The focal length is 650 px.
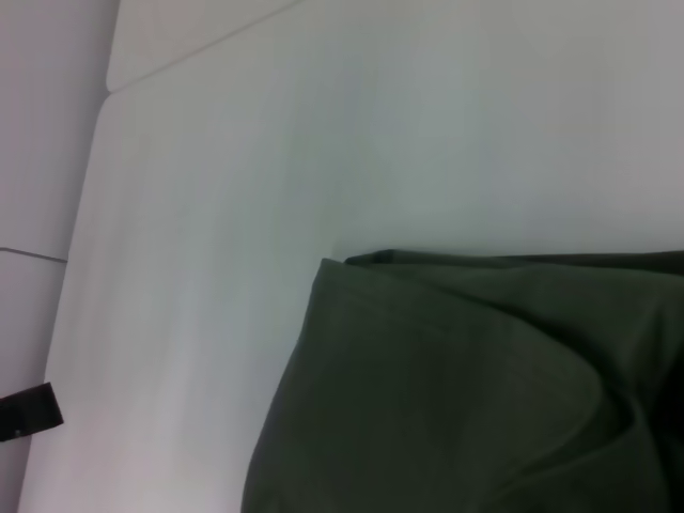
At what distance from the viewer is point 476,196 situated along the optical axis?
32.7 cm

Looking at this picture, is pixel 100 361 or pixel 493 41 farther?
pixel 100 361

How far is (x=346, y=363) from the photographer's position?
1.155ft

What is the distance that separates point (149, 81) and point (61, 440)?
373 mm

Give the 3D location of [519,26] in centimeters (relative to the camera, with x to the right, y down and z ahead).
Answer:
(8.7, -11.8, 33.0)

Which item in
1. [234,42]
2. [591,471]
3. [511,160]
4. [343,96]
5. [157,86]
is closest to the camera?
[591,471]

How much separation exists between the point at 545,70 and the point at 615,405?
0.161 metres

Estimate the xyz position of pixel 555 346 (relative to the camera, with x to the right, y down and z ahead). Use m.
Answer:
(0.084, 0.036, 0.266)

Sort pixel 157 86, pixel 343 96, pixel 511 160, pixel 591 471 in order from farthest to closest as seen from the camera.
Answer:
pixel 157 86 → pixel 343 96 → pixel 511 160 → pixel 591 471

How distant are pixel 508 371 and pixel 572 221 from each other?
71 millimetres

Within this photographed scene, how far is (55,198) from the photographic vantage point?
75.2 centimetres

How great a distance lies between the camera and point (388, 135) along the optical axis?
15.15 inches

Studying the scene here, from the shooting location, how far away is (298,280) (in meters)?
0.420

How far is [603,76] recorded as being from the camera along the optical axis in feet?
0.950

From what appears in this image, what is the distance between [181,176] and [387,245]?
0.909 ft

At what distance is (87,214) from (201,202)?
25.6cm

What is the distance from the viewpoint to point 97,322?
0.646 metres

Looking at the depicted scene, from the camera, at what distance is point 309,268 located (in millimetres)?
414

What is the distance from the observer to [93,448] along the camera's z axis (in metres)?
0.595

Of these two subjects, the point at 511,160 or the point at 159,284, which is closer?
the point at 511,160

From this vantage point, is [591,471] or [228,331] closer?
[591,471]

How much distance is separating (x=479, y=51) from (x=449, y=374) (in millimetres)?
171

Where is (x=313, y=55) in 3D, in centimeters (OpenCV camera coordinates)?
(-2.5, -14.4, 46.0)
